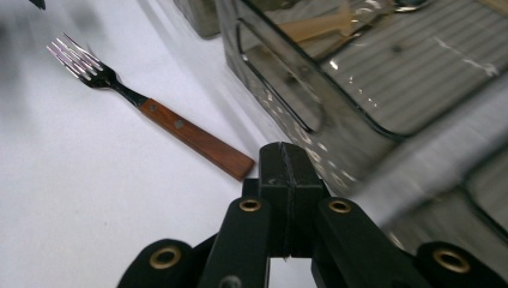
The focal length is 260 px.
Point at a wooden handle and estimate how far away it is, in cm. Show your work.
Location: (223, 155)
Edge pixels: (190, 145), (201, 129)
Apparent size = sqrt((201 - 190)**2 + (145 - 129)**2) = 19 px
Actual size ~ 1.3 cm
Distance = focal length * actual size / apparent size = 260 * 1.3 / 19 = 17.8 cm
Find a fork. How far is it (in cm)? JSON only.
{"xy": [82, 63], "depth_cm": 23.2}
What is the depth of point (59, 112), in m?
0.207
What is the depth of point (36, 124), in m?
0.202
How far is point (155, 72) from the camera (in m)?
0.223
